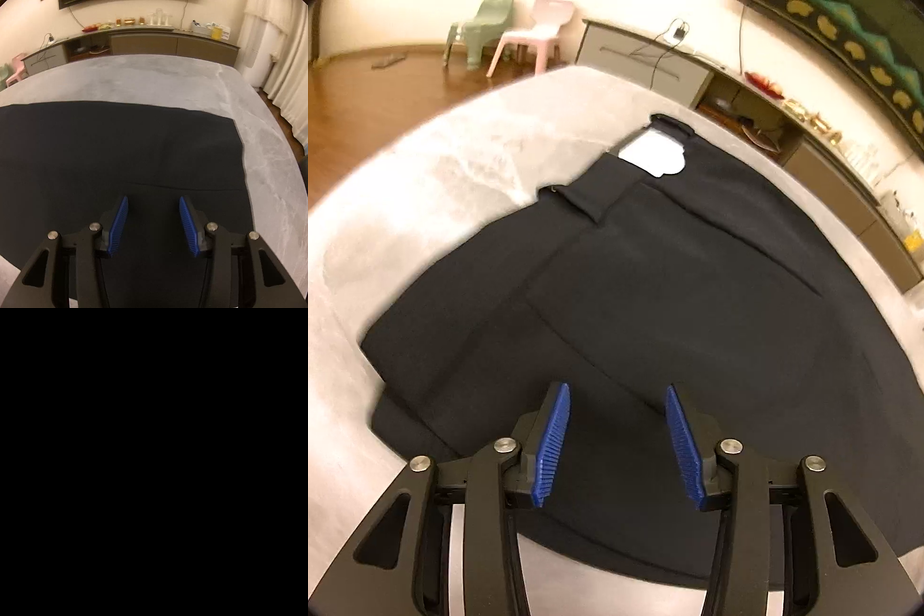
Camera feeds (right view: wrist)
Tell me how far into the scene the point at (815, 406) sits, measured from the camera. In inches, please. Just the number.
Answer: 6.8
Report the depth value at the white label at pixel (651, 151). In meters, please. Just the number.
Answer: 0.240
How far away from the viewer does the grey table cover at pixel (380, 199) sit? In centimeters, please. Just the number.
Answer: 14.6
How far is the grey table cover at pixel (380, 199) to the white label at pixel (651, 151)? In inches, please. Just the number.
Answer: 8.9
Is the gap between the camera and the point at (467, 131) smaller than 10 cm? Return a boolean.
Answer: false
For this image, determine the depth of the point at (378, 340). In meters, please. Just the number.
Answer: 0.109
